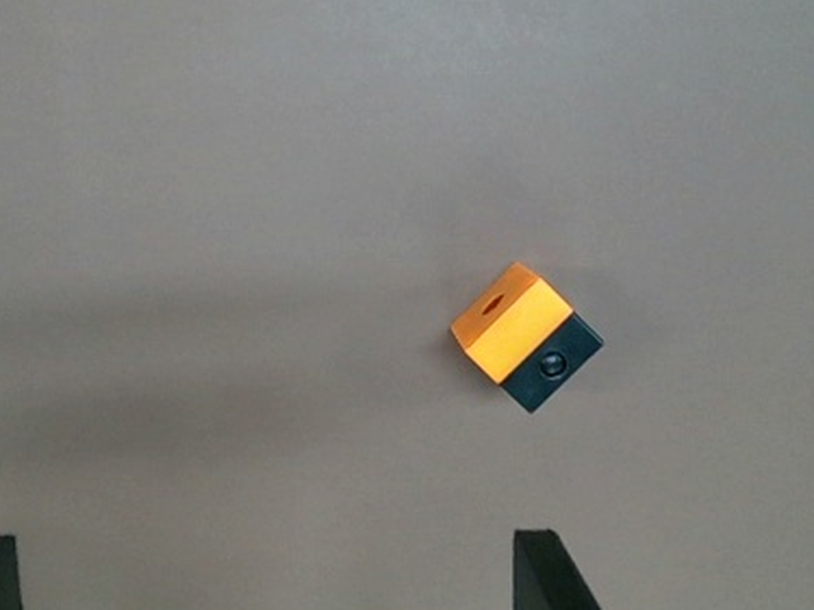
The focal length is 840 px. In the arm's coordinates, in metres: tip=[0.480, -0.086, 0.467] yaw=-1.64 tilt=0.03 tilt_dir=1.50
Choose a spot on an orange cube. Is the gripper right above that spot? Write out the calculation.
Orange cube: pixel (526, 337)
Going straight down, the gripper lands at: (321, 244)
Offset right in the image ≈ 0.139 m
Offset up in the image ≈ -0.055 m
Image right, in the arm's axes = (cos(yaw), sin(yaw)) = (cos(-1.64), sin(-1.64)) = (-0.069, -0.998)
Image up, in the arm's axes = (-sin(yaw), cos(yaw)) = (0.998, -0.069)
Move = offset right * image right + offset up * image up = 0.139 * (-0.069, -0.998) + (-0.055) * (0.998, -0.069) = (-0.064, -0.135) m
Goal = tip + move = (0.480, -0.086) + (-0.064, -0.135) = (0.416, -0.221) m
Length of the move = sqrt((-0.064)^2 + (-0.135)^2) = 0.149 m
Lined up (within 0.02 m)? 0.149 >= 0.02, so no
